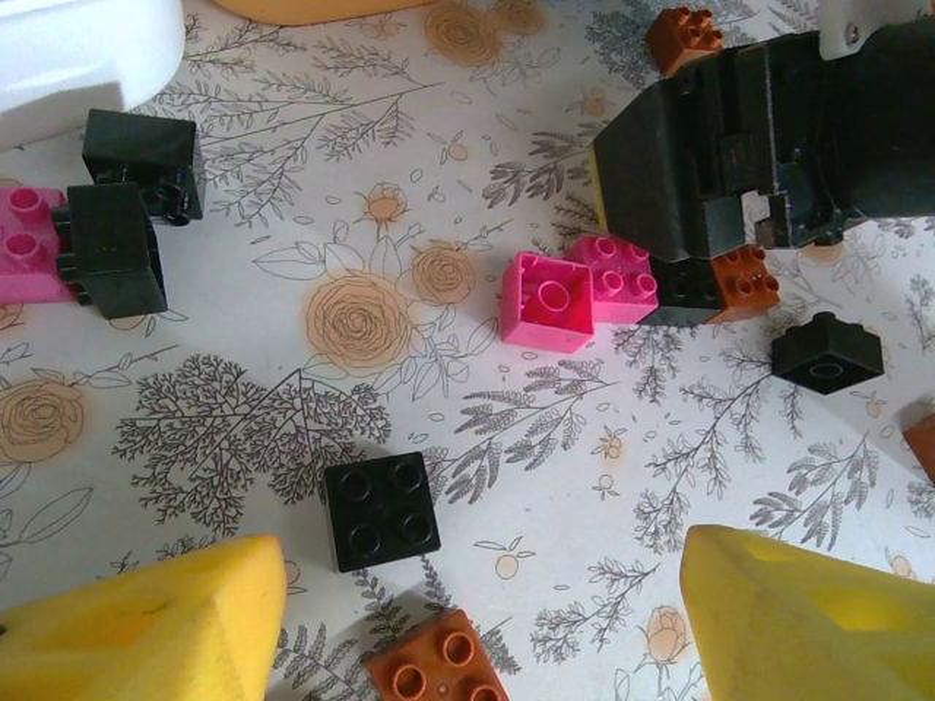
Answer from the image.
**Question:** Would a gripper nudging the pink brick at pixel x=624, y=284 straight to the image's vertical midline push it right or left?
**Answer:** left

**Question:** To put the magenta brick at pixel x=31, y=281 at the image centre by turning the camera, should the camera turn right or left?
**Answer:** left

**Question:** With pixel x growing to the right, is the x of the magenta brick at pixel x=31, y=281 minus the x of the pink brick at pixel x=624, y=284 positive or negative?
**Answer:** negative

